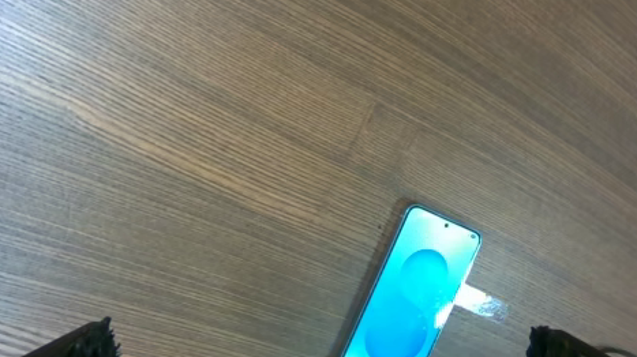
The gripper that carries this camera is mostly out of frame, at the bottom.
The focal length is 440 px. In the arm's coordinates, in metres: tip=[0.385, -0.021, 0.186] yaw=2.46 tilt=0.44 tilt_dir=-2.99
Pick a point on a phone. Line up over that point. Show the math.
Phone: pixel (434, 247)
Where the gripper would land: (233, 203)
Offset right in the picture ≈ 0.145 m
Offset up in the picture ≈ -0.037 m
Picture right, in the arm's axes = (cos(yaw), sin(yaw)) = (cos(2.46), sin(2.46)) = (-0.777, 0.630)
Picture up, in the arm's axes = (-sin(yaw), cos(yaw)) = (-0.630, -0.777)
Move = offset right · picture right + offset up · picture up = 0.145 · (-0.777, 0.630) + (-0.037) · (-0.630, -0.777) = (-0.089, 0.120) m
Target = tip + move = (0.385, -0.021) + (-0.089, 0.120) = (0.296, 0.099) m
Distance to move = √((-0.089)² + 0.120²) = 0.149 m
Lined up before the move (within 0.02 m)? 0.149 ≥ 0.02, so no
